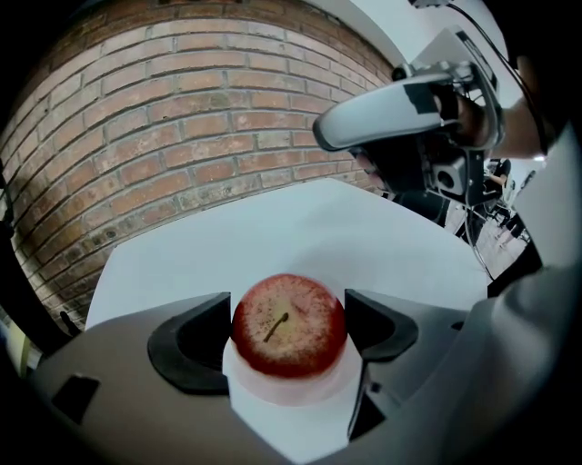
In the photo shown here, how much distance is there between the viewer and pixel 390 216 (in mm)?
310

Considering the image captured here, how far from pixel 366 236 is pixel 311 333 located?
234 mm

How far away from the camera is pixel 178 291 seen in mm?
164

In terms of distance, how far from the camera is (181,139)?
236mm

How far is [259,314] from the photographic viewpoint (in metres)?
0.08

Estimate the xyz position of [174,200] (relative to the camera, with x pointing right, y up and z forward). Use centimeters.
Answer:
(-30.5, 7.9, 29.1)

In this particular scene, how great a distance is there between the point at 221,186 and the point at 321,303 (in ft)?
1.25

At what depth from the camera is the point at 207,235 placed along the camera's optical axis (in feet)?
0.88

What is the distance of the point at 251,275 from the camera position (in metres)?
0.20

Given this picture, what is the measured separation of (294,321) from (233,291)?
127mm

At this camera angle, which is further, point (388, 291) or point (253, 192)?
point (253, 192)

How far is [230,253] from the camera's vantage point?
22.9cm

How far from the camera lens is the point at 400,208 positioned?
1.120 ft

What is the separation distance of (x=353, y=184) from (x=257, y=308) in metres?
0.79

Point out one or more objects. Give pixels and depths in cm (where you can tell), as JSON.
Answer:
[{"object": "short brown stem", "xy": [273, 329], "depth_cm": 7.7}, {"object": "small round white plate", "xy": [293, 397]}]

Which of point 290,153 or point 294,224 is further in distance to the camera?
point 290,153

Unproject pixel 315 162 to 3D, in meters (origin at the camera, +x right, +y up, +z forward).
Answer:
(0.093, 0.261, 0.486)
